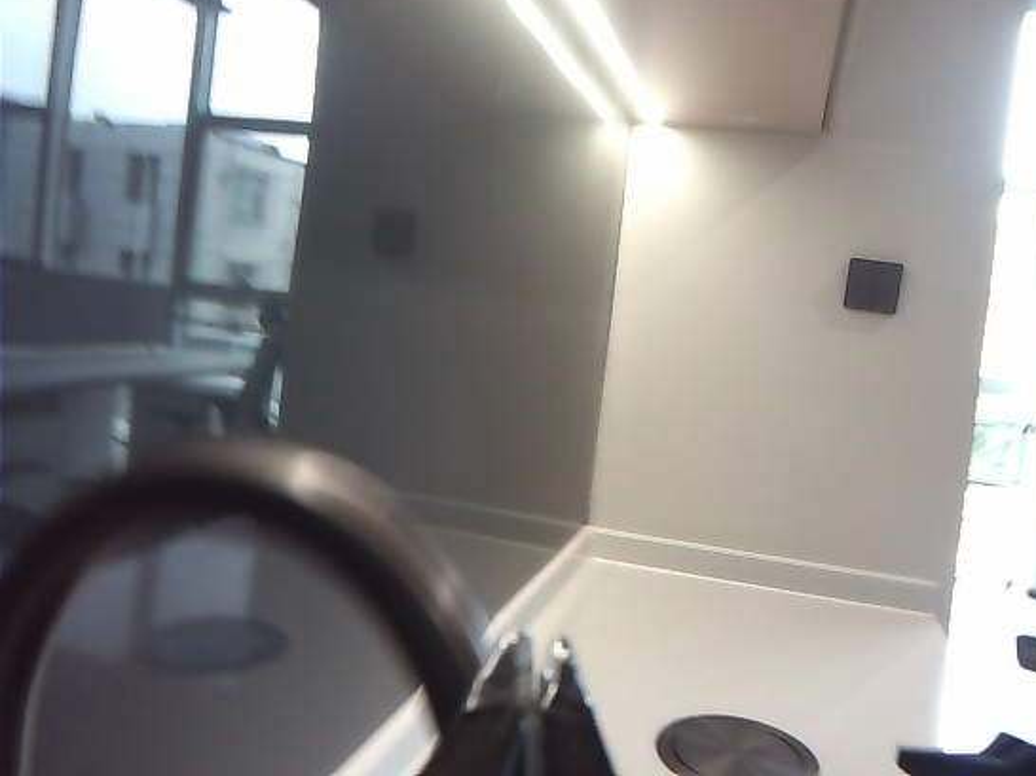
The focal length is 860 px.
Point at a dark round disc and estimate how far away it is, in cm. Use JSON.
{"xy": [697, 746], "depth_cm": 89.2}
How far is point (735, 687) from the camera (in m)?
1.042
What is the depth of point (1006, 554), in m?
3.763
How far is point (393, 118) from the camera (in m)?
0.705
